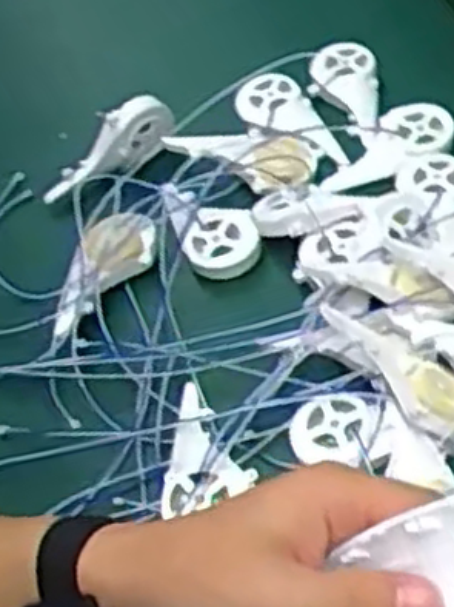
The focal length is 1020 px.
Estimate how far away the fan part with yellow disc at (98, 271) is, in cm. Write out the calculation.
Endpoints: (54, 316), (155, 226)
Physical size ≈ 7.8 cm
Size in pixels = √((155 − 54)² + (316 − 226)²) = 135 px
Depth = focal length × physical size / size in pixels = 1020 × 7.8 / 135 = 58.9 cm
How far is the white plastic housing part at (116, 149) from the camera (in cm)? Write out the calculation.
Endpoints: (44, 202), (167, 105)
Physical size ≈ 10.0 cm
Size in pixels = √((167 − 44)² + (202 − 105)²) = 157 px
Depth = focal length × physical size / size in pixels = 1020 × 10.0 / 157 = 65.0 cm
